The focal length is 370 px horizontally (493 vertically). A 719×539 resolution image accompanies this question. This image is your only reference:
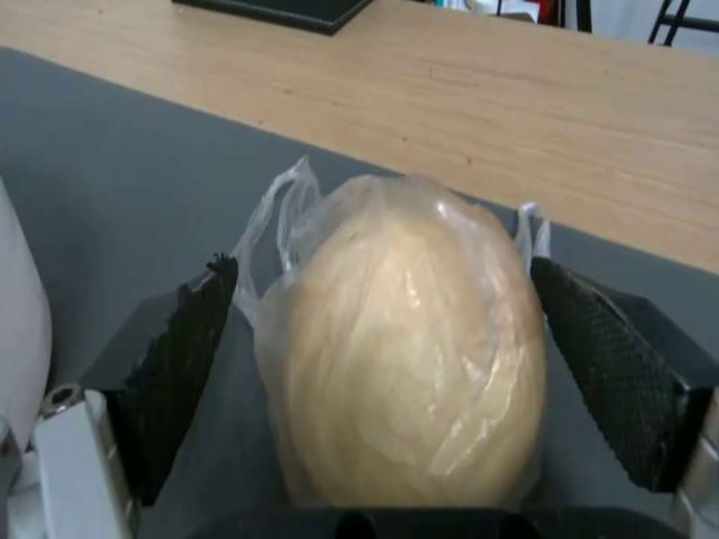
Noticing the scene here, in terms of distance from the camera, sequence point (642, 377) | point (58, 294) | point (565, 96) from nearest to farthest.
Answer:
point (642, 377) → point (58, 294) → point (565, 96)

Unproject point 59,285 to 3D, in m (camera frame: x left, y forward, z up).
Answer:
(0.135, 0.162, -0.007)

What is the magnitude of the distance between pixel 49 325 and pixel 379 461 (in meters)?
0.136

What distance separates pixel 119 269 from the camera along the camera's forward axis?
0.168 m

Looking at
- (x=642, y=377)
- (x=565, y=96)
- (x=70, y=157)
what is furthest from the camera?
(x=565, y=96)

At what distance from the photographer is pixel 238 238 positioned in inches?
7.02

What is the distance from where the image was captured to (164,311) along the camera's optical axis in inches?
3.53

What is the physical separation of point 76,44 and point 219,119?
177 mm

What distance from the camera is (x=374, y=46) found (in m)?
0.318

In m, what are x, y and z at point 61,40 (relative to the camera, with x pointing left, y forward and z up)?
(0.260, 0.315, 0.146)

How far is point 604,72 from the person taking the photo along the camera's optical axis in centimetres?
29.6

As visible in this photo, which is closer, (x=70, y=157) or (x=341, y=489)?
(x=341, y=489)

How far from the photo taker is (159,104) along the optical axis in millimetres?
255

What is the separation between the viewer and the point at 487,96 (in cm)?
26.8

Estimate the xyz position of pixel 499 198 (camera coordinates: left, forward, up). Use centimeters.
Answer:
(-7.5, 19.9, 2.7)

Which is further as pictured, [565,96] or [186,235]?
[565,96]

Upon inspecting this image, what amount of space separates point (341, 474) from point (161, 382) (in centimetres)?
4.4

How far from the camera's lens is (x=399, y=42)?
0.325m

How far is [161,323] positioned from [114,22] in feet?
1.196

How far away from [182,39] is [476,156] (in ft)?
0.882

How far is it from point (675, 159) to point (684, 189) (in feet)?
0.083

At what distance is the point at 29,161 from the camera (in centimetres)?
21.4
